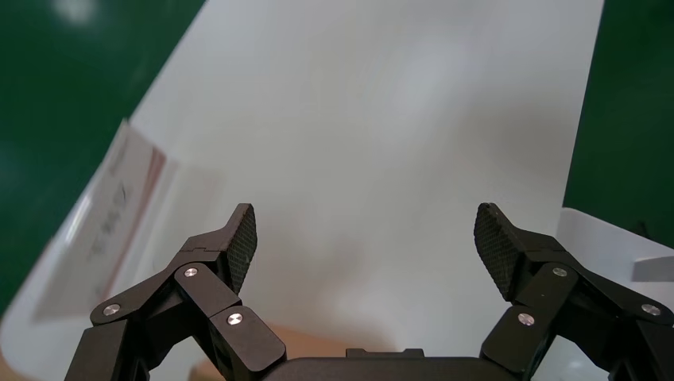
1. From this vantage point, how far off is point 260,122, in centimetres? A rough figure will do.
46
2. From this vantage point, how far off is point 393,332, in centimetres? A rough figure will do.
43
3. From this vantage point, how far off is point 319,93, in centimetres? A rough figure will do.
49
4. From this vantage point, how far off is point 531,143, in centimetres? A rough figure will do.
52
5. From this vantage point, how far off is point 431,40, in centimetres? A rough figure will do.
54
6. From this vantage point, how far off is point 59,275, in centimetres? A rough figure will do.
30
